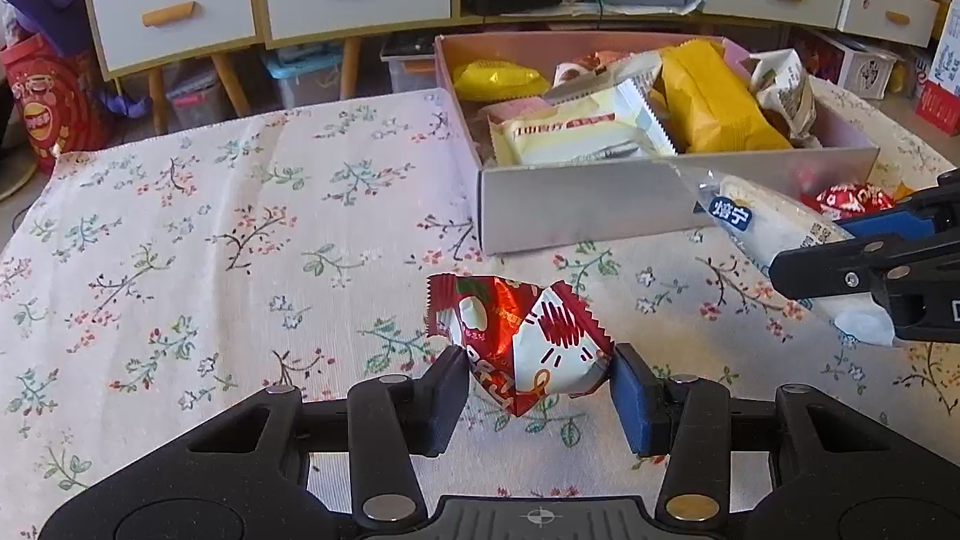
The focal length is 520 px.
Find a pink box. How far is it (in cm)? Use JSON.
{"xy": [524, 208], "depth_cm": 23.2}
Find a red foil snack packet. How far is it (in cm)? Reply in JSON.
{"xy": [851, 199], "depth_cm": 25.1}
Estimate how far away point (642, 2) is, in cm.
103.5
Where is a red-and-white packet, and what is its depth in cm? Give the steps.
Pixel: (531, 342)
Edges: (454, 343), (612, 353)
Span in the image = √((612 - 454)² + (353 - 343)²) = 158 px
Physical span ≈ 4.2 cm
Depth = focal length × physical span / span in the image = 520 × 4.2 / 158 = 13.8 cm
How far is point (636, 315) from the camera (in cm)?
21.9
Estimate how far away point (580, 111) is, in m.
0.273
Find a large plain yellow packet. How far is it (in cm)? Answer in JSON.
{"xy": [716, 114], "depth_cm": 26.8}
